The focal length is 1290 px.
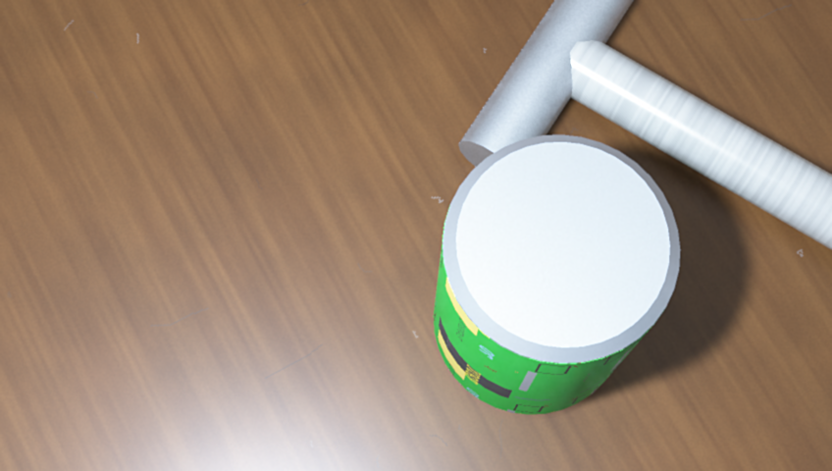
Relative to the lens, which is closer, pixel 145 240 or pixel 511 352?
pixel 511 352

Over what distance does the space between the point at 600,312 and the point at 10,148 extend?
0.857 ft

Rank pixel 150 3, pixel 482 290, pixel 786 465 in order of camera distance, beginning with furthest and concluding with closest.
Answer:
pixel 150 3
pixel 786 465
pixel 482 290

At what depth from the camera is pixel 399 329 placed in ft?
1.649

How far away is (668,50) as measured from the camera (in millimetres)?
538

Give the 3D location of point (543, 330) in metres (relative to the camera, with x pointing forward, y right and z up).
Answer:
(0.391, 0.038, -0.029)

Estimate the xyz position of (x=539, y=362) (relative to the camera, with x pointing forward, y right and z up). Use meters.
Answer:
(0.395, 0.038, -0.039)

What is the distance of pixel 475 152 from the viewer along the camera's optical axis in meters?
0.508

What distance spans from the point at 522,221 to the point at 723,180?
0.138 m

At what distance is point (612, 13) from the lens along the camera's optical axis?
519 mm

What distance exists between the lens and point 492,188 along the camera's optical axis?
1.324ft

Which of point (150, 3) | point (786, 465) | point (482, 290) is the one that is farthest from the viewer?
point (150, 3)

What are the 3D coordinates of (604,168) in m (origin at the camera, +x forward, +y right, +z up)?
(0.406, 0.059, 0.021)

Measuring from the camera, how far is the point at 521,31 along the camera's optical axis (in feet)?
1.771

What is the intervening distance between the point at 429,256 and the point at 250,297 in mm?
72

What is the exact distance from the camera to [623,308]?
393mm

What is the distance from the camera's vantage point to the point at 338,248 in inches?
20.14

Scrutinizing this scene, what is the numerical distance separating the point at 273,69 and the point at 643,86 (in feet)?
0.494

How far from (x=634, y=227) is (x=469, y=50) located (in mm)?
162

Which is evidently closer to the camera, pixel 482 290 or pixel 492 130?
pixel 482 290

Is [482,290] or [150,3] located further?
[150,3]

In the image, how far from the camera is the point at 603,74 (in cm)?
50.7
